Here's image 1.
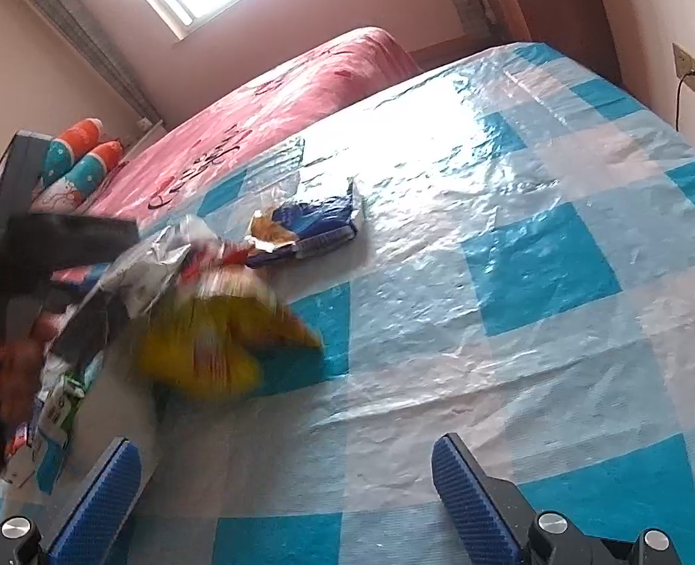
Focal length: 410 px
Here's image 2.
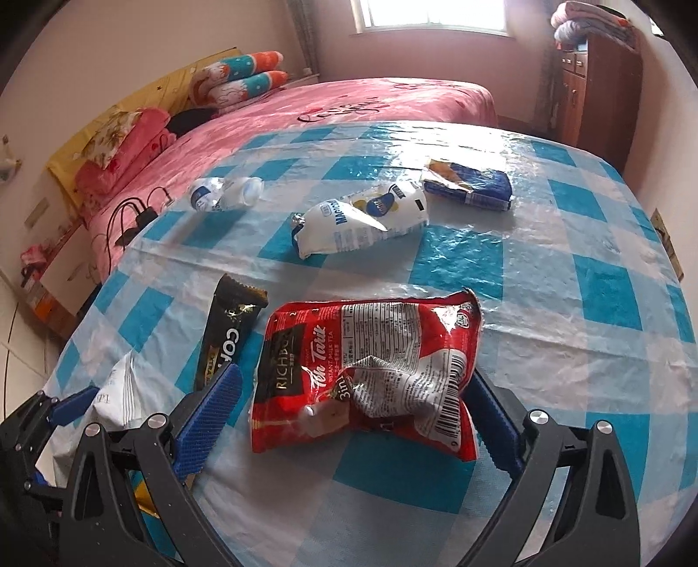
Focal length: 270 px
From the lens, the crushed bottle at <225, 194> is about 231 mm away.
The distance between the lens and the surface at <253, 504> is 87 mm.
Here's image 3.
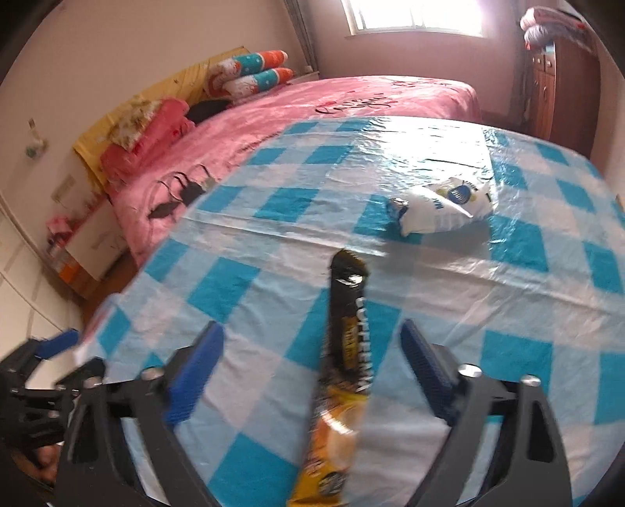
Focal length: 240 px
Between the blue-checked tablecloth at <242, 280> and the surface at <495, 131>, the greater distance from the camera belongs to the surface at <495, 131>.
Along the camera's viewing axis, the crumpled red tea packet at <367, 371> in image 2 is 99 mm out.
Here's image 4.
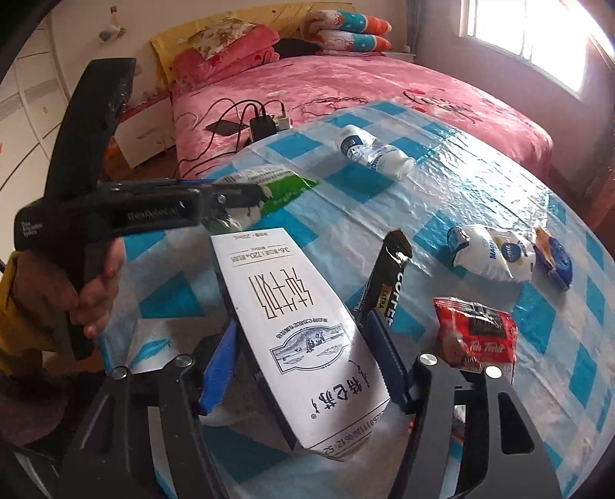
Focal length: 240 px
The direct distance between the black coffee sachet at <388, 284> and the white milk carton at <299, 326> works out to 59 mm.
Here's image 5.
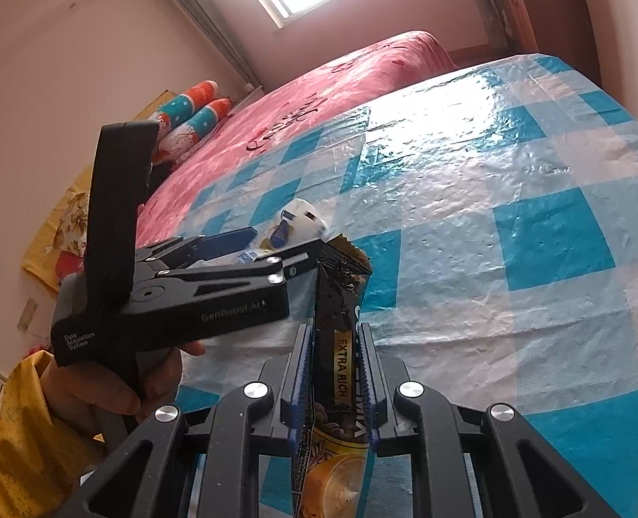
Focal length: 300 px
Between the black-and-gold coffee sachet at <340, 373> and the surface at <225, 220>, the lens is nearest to the black-and-gold coffee sachet at <340, 373>.
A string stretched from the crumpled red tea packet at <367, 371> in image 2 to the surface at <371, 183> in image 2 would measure 180 mm.
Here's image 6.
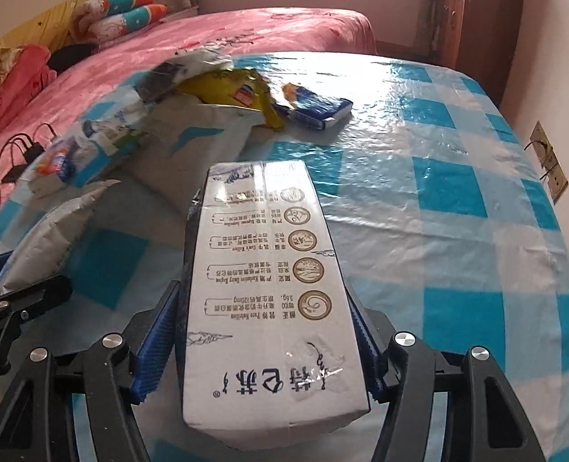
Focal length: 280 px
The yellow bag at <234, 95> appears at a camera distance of 190 mm.
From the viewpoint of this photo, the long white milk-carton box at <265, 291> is 87 mm away.
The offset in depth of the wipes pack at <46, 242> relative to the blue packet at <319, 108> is -108 mm.
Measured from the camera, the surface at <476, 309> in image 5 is 116 mm away.
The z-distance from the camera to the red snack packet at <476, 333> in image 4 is 118 mm.
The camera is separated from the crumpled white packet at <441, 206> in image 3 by 158 mm.
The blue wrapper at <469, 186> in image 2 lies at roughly 180 mm from the camera.
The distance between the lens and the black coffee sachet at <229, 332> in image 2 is 132 mm.
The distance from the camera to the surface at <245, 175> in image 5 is 418 mm.
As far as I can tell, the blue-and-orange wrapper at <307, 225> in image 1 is 227 mm from the camera.
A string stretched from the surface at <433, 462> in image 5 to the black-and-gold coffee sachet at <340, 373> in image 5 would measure 60 mm.
